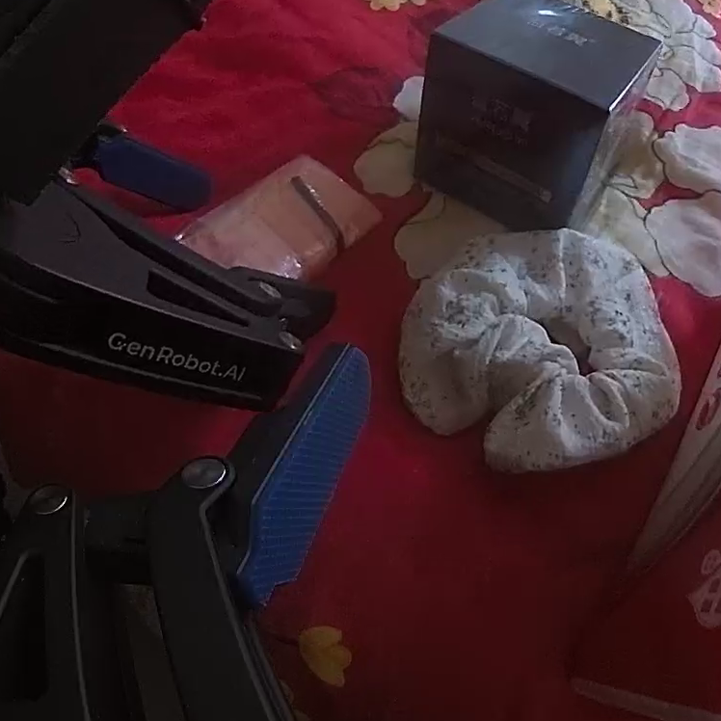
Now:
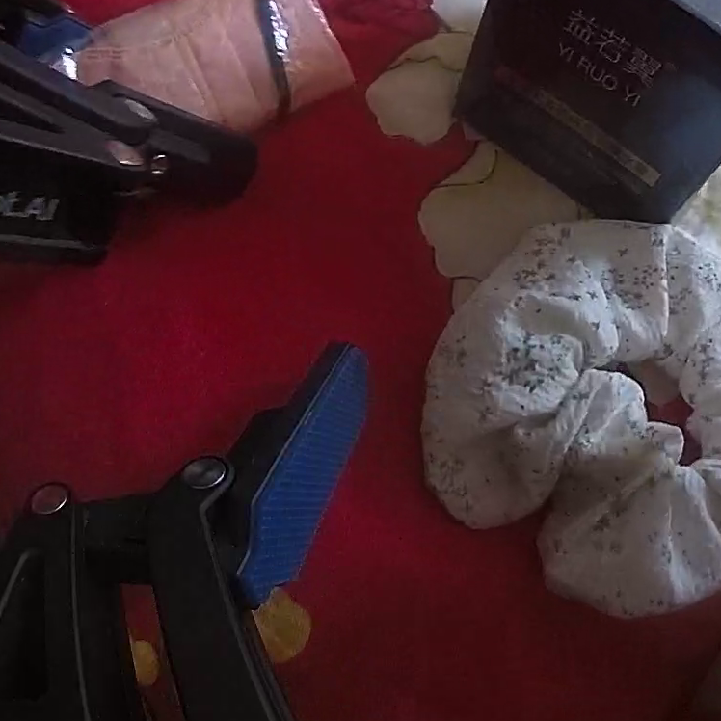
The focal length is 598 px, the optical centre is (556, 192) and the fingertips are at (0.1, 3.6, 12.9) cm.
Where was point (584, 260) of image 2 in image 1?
[501, 253]
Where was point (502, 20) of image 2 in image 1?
[434, 109]
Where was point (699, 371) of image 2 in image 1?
[590, 319]
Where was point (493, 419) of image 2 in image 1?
[439, 345]
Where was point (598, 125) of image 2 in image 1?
[510, 169]
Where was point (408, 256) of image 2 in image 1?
[387, 271]
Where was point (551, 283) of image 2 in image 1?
[476, 265]
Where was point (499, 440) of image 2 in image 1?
[448, 365]
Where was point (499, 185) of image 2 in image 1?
[448, 219]
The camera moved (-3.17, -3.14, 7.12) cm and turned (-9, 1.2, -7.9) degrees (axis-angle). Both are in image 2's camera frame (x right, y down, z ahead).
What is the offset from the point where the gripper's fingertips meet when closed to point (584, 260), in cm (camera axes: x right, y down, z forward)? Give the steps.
In image 1: (501, 253)
Lens distortion: small
Corrected for the turn = (501, 253) rotated by (9, -1.2, 7.9) degrees = (487, 150)
Parallax in y = 150 - 260 = -110 px
Pixels from centre = 150 - 192 = -42 px
Depth = (focal length * move down - pixels from centre * move ahead) / parallax = (598 * (-3.14) - (-42) * 7.12) / (-110) = (-1877.72 - (-299.04)) / (-110) = -1578.68 / (-110) = 14.4 cm
Right of the camera = (x - centre x) * depth / focal length = (584 - 556) * 14.4 / 598 = 0.7 cm
Down from the camera = (y - centre y) * depth / focal length = (260 - 192) * 14.4 / 598 = 1.6 cm
Offset = (right, down, depth) - fingertips = (0.7, 1.6, 14.4) - (0.1, 3.6, 12.9) = (0.6, -2.0, 1.5) cm
Is that point where the fingertips would close? no
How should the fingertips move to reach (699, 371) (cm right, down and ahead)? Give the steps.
In image 1: (590, 319)
Lens distortion: small
Corrected for the turn = (590, 319) rotated by (9, -1.2, 7.9) degrees = (566, 226)
Parallax in y = 226 - 371 = -145 px
Pixels from centre = 226 - 192 = 34 px
Depth = (focal length * move down - pixels from centre * move ahead) / parallax = (598 * (-3.14) - 34 * 7.12) / (-145) = (-1877.72 - 242.08) / (-145) = -2119.8 / (-145) = 14.6 cm
Right of the camera ~ 3.7 cm
Down from the camera ~ 4.6 cm
Offset = (right, down, depth) - fingertips = (3.7, 4.6, 14.6) - (0.1, 3.6, 12.9) = (3.6, 1.0, 1.7) cm
Is that point where the fingertips would close? maybe
